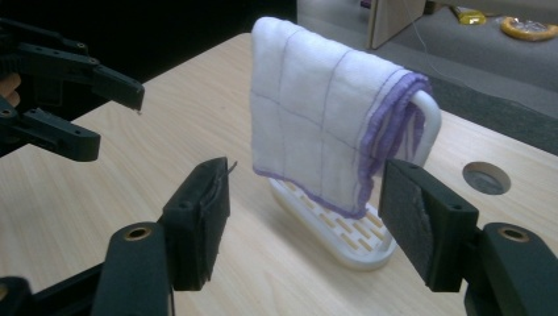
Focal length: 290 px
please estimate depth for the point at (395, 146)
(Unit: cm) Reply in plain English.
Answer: The depth is 17.7 centimeters.
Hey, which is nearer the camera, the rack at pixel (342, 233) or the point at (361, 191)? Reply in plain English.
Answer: I'd say the point at (361, 191).
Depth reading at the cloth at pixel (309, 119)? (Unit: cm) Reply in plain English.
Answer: Around 20.8 centimeters.
